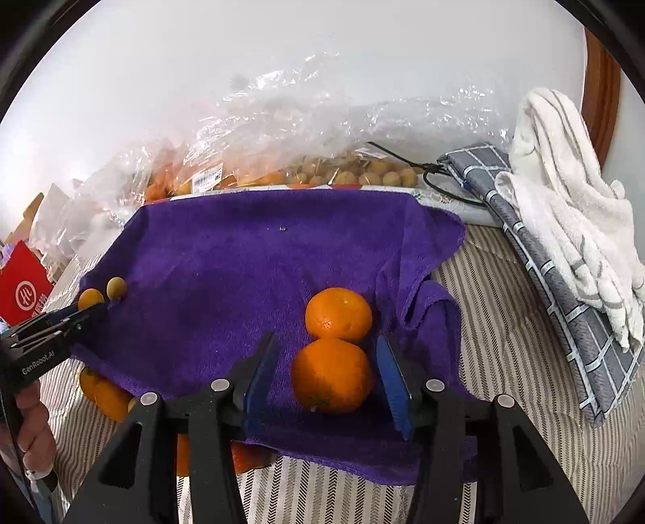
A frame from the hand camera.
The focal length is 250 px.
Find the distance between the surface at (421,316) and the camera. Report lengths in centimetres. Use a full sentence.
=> Looking through the camera, the surface at (421,316) is about 13.6 cm away.
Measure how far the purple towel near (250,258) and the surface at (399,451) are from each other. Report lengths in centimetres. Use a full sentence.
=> The actual distance between the purple towel near (250,258) and the surface at (399,451) is close to 18.8 cm.
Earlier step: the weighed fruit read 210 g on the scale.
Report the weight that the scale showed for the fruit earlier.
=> 210 g
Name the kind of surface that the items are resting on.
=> A striped cloth-covered surface
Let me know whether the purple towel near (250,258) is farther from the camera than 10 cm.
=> Yes
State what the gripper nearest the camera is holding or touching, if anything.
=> The gripper's black jaws are open around the fruit and don't appear to be holding anything.
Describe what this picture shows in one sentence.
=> Open black gripper jaws reach toward two oranges on a purple towel, with smaller fruits at the left, bagged fruit behind, and white and grey checked cloths to the right, all on a striped cloth.
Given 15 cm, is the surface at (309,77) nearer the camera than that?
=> No
